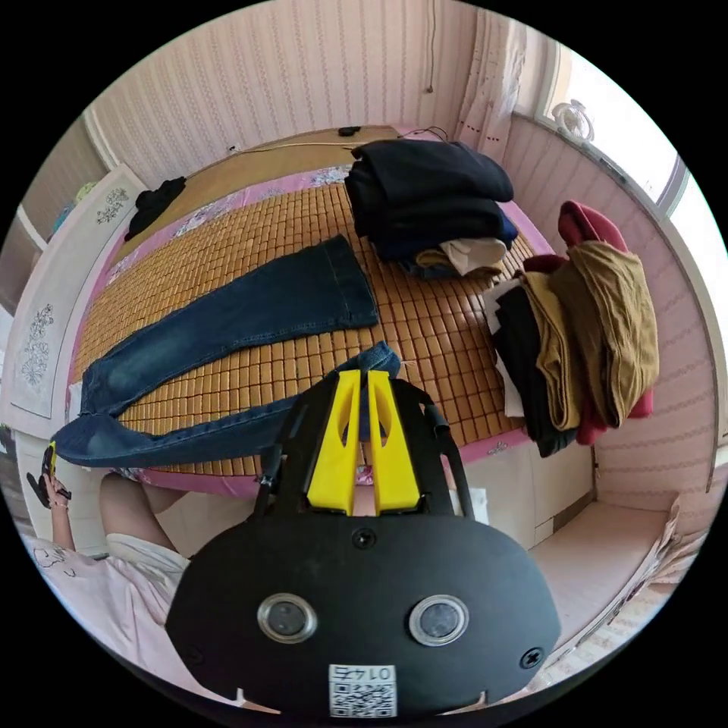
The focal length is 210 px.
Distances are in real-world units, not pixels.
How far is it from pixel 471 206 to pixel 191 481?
733 millimetres

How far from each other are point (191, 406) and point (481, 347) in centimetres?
58.9

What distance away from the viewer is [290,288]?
40.7 cm

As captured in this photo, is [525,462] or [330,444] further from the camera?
[525,462]

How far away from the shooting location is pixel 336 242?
1.452ft

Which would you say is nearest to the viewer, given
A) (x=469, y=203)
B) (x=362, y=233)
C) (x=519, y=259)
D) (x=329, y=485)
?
(x=329, y=485)

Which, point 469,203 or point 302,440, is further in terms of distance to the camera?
point 469,203

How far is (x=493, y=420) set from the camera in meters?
0.326

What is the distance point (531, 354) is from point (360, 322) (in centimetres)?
28.1

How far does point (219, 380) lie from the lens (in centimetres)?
36.5

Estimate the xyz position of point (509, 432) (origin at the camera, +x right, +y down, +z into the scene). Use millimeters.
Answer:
(261, 108, 323)

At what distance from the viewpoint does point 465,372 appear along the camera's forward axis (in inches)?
13.89

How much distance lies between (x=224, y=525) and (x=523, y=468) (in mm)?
1443

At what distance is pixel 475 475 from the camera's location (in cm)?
79.1

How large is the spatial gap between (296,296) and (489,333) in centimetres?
38.9

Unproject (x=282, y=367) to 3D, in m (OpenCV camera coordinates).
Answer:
(-0.149, -0.010, 0.366)

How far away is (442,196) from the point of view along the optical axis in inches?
10.06

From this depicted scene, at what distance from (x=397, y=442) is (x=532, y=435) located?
27.9cm

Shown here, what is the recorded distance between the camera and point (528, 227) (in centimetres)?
47.9

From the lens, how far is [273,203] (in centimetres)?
53.1

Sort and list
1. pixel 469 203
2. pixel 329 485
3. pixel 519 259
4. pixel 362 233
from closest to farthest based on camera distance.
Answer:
pixel 329 485 → pixel 469 203 → pixel 362 233 → pixel 519 259

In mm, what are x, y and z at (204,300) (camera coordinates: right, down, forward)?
(-394, -176, 416)
